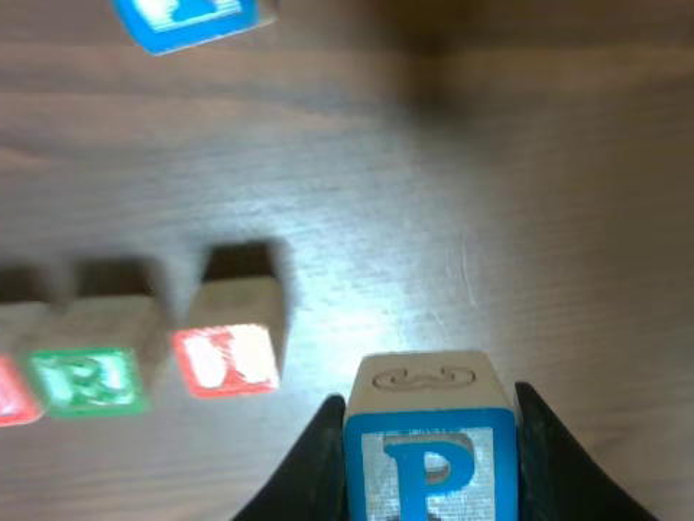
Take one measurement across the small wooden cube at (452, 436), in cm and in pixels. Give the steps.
Physical size ≈ 2.9 cm
Opposite edges: (344, 436), (515, 436)
Apparent size = 515 − 344 = 171 px
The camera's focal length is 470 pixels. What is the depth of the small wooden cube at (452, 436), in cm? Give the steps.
Distance = focal length × physical size ÷ apparent size = 470 × 2.9 ÷ 171 = 8.0 cm
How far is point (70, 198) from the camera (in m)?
0.158
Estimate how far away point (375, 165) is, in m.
0.166
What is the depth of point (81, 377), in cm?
15.5
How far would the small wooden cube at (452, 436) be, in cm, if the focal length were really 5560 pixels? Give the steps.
Distance = focal length × physical size ÷ apparent size = 5560 × 2.9 ÷ 171 = 94.3 cm
